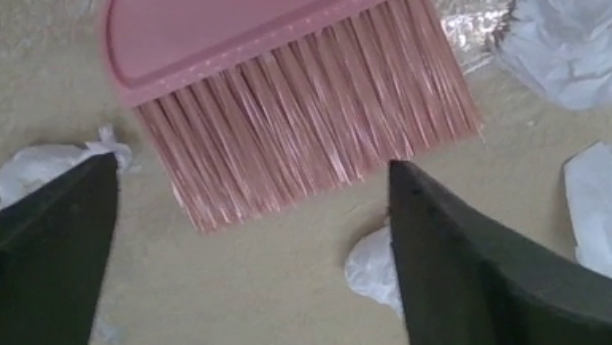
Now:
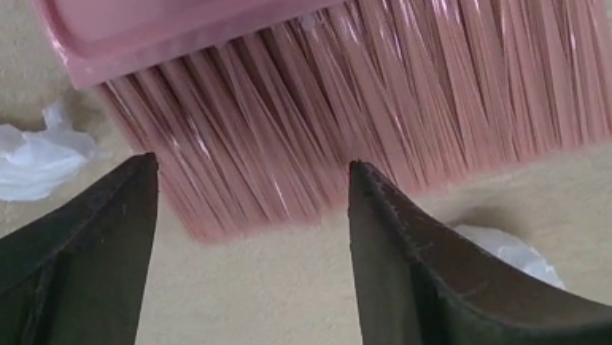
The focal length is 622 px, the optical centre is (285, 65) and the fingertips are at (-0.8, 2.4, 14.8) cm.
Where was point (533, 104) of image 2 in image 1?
[415, 110]
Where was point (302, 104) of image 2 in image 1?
[268, 116]
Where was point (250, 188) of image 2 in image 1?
[239, 187]
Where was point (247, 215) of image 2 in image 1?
[236, 212]
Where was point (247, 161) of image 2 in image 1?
[234, 163]
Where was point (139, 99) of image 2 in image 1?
[162, 116]
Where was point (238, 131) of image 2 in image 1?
[227, 139]
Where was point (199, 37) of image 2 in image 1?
[201, 71]
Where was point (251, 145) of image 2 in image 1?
[237, 150]
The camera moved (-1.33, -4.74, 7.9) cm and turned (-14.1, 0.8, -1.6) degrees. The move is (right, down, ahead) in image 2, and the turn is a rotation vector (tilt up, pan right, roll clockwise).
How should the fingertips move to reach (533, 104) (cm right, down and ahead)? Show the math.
Same point in image 1: (415, 110)
Lens distortion: small
Without the rotation = (415, 110) rotated by (14.1, -0.8, 1.6) degrees = (408, -41)
Disparity in y = -41 - 104 = -145 px
Pixels from centre = -41 - 65 = -106 px
Depth = (focal length * move down - pixels from centre * move ahead) / disparity = (622 * (-4.74) - (-106) * 7.9) / (-145) = (-2948.28 - (-837.4)) / (-145) = -2110.88 / (-145) = 14.6 cm
Right of the camera = (x - centre x) * depth / focal length = (533 - 285) * 14.6 / 622 = 5.8 cm
Down from the camera = (y - centre y) * depth / focal length = (104 - 65) * 14.6 / 622 = 0.9 cm
Offset = (right, down, depth) - fingertips = (5.8, 0.9, 14.6) - (-0.8, 2.4, 14.8) = (6.6, -1.5, -0.2) cm
Between the fingers? no
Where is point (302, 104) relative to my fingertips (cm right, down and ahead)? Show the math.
Same point in image 1: (268, 116)
Lens distortion: small
Without the rotation = (268, 116) rotated by (14.1, -0.8, 1.6) degrees = (260, -39)
Disparity in y = -39 - 104 = -143 px
Pixels from centre = -39 - 65 = -104 px
Depth = (focal length * move down - pixels from centre * move ahead) / disparity = (622 * (-4.74) - (-104) * 7.9) / (-143) = (-2948.28 - (-821.6)) / (-143) = -2126.68 / (-143) = 14.9 cm
Right of the camera = (x - centre x) * depth / focal length = (302 - 285) * 14.9 / 622 = 0.4 cm
Down from the camera = (y - centre y) * depth / focal length = (104 - 65) * 14.9 / 622 = 0.9 cm
Offset = (right, down, depth) - fingertips = (0.4, 0.9, 14.9) - (-0.8, 2.4, 14.8) = (1.2, -1.5, 0.1) cm
Between the fingers? maybe
